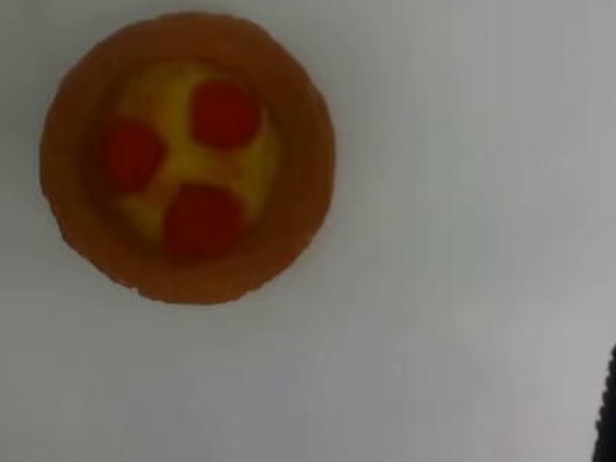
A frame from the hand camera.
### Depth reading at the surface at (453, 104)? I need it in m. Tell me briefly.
Depth: 0.251 m.

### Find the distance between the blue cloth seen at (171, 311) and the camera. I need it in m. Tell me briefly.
I'd need a view that shows the blue cloth, and this one doesn't.

